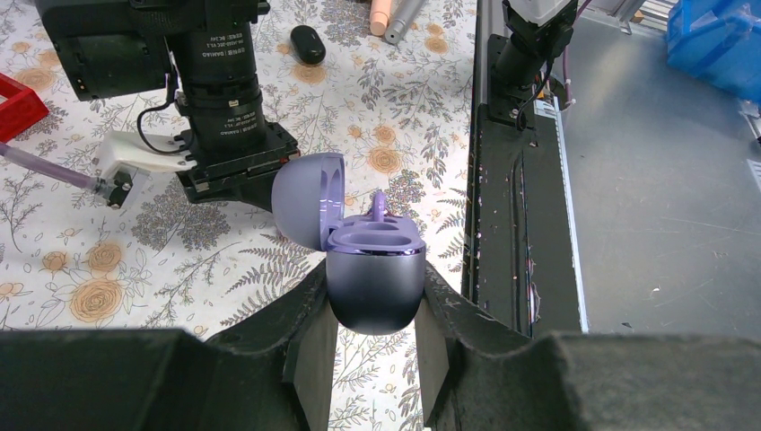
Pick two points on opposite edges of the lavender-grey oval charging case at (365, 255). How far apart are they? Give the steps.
Physical span ≈ 5.2 cm
Opposite edges: (302, 157), (409, 322)
Span in the image = sqrt((409 - 302)^2 + (322 - 157)^2) = 197 px
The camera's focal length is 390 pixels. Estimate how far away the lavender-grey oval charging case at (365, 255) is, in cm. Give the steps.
Distance from the camera = focal length * physical span / span in the image = 390 * 5.2 / 197 = 10.3 cm
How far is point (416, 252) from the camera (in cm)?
10.0
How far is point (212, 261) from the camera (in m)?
0.375
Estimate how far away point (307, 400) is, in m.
0.080
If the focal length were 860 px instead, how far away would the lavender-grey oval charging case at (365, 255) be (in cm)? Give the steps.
Distance from the camera = focal length * physical span / span in the image = 860 * 5.2 / 197 = 22.7 cm
